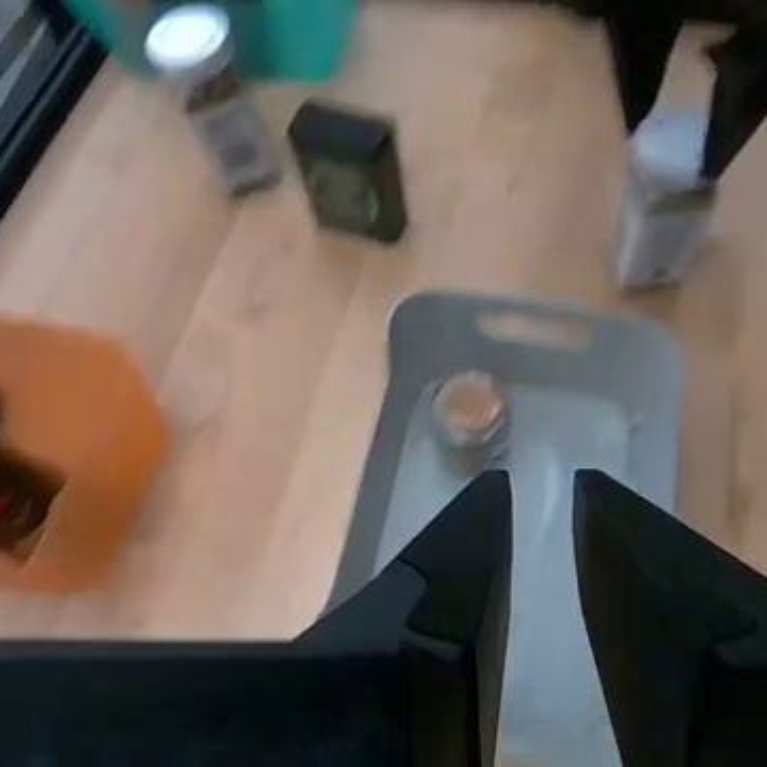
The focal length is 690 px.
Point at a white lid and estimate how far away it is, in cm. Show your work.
Location: (663, 145)
Edge pixels: (668, 113), (668, 186)
Apparent span = 186 − 113 = 73 px
True span ≈ 3.5 cm
Distance = focal length × true span ÷ apparent span = 690 × 3.5 ÷ 73 = 33.1 cm
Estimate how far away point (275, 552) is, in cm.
36.1
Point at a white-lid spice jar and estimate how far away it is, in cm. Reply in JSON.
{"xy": [190, 45], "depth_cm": 37.7}
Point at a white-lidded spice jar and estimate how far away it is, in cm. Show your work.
Location: (667, 190)
Edge pixels: (623, 194), (711, 207)
Apparent span = √((711 − 623)² + (207 − 194)²) = 89 px
True span ≈ 4.5 cm
Distance = focal length × true span ÷ apparent span = 690 × 4.5 ÷ 89 = 34.9 cm
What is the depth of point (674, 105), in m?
0.496
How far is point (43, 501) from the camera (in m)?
0.326
